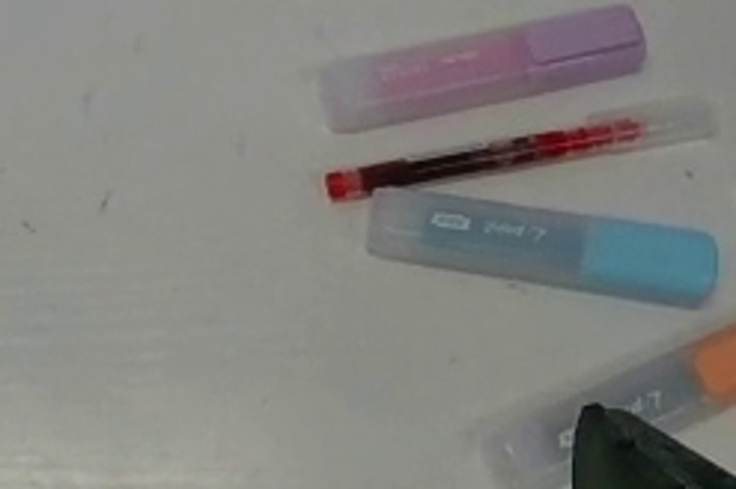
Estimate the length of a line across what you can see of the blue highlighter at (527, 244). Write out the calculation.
Physical size ~ 11.7 cm
Edge pixels: (370, 222), (718, 272)
Size in pixels = sqrt((718 - 370)**2 + (272 - 222)**2) = 352 px
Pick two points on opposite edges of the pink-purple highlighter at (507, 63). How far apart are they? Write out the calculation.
Physical size ~ 11.4 cm
Edge pixels: (325, 100), (644, 37)
Size in pixels = sqrt((644 - 325)**2 + (100 - 37)**2) = 325 px
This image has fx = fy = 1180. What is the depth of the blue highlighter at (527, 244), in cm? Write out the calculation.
Depth = focal length * physical size / size in pixels = 1180 * 11.7 / 352 = 39.2 cm
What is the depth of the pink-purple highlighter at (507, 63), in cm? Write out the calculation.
Depth = focal length * physical size / size in pixels = 1180 * 11.4 / 325 = 41.4 cm
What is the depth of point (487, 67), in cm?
40.8
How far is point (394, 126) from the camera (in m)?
0.412
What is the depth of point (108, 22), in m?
0.417
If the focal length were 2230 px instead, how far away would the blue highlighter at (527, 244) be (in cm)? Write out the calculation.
Depth = focal length * physical size / size in pixels = 2230 * 11.7 / 352 = 74.1 cm
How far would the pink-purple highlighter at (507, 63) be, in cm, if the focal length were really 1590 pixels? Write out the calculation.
Depth = focal length * physical size / size in pixels = 1590 * 11.4 / 325 = 55.8 cm
